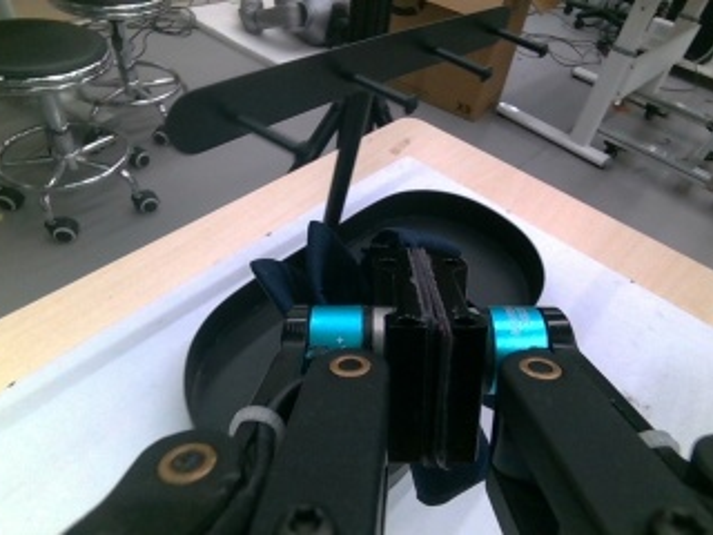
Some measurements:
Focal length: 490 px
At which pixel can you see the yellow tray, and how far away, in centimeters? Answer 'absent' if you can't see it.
absent
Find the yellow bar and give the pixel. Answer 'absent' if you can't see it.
absent
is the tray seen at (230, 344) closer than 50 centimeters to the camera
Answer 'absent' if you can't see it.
yes
